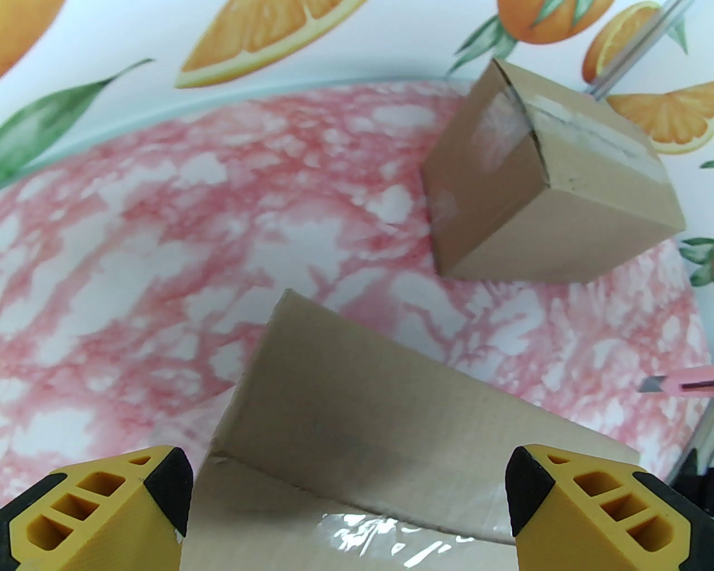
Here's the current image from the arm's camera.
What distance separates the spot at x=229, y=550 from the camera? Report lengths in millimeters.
108 mm

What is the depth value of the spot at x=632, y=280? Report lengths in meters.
0.435 m

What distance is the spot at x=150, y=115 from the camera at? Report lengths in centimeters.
34.2 cm

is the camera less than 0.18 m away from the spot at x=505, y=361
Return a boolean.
False

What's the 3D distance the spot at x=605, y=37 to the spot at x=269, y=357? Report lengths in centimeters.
76.7 cm

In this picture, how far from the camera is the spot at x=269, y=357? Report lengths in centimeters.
12.9 cm

